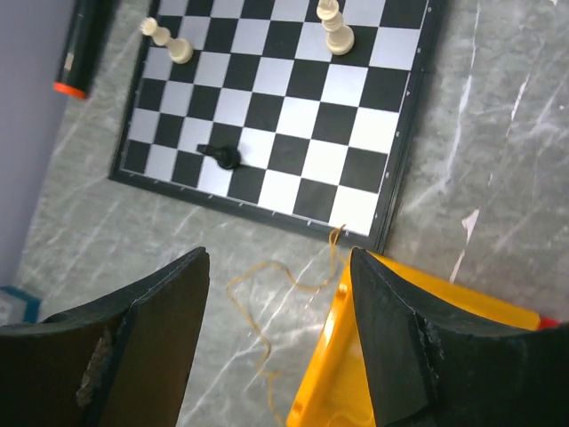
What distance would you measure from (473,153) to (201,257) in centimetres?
25.4

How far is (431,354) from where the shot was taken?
0.06 m

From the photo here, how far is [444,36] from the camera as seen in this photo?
0.30 meters

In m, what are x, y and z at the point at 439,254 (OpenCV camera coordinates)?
(0.126, 0.037, 0.296)

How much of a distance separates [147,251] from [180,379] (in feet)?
1.04

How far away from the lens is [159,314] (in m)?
0.09

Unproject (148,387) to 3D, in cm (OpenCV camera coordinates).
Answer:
(-3.6, 4.4, 8.7)

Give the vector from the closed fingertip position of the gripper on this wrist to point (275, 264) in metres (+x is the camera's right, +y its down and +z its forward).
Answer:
(-0.011, 0.034, 0.197)

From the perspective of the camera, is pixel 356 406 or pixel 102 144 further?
pixel 102 144

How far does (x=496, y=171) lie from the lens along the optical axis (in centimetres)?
28.5

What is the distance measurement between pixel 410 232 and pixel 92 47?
438 millimetres

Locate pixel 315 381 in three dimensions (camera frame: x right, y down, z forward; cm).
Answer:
(1.7, 12.1, 24.9)

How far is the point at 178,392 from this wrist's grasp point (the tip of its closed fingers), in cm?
6.3

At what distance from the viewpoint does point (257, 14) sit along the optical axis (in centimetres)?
34.6

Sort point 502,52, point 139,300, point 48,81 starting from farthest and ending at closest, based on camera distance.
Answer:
1. point 48,81
2. point 502,52
3. point 139,300

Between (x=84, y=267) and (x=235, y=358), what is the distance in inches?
9.08

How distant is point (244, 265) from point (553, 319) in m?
0.27

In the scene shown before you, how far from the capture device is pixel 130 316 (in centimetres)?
7.8

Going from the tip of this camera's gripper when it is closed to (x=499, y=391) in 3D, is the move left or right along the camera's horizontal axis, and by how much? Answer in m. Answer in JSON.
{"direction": "right", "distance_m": 0.034}

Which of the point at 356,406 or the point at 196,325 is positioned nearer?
the point at 196,325

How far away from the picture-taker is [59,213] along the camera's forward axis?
0.45 metres

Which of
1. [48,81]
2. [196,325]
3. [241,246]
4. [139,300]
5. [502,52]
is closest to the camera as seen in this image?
[139,300]

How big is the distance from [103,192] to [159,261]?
120mm

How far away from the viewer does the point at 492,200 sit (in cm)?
28.5

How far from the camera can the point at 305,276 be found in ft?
1.10

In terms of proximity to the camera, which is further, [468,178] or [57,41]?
[57,41]

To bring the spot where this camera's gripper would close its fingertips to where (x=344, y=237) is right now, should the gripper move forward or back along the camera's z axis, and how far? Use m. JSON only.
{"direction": "forward", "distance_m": 0.156}
